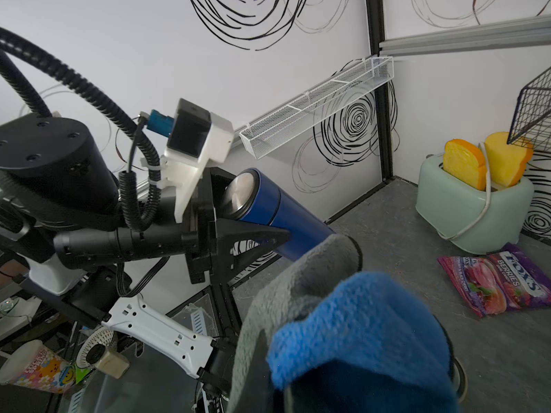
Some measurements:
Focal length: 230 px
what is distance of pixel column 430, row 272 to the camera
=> 22 inches.
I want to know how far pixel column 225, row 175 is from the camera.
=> 10 inches.
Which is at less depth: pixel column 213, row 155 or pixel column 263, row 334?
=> Pixel column 263, row 334.
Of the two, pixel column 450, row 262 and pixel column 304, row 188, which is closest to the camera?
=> Pixel column 450, row 262.
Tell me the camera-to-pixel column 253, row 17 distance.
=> 21 inches.
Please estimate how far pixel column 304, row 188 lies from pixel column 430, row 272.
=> 16 inches.
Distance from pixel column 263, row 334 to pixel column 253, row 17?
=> 25 inches.
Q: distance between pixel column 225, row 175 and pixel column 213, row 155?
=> 3 inches.
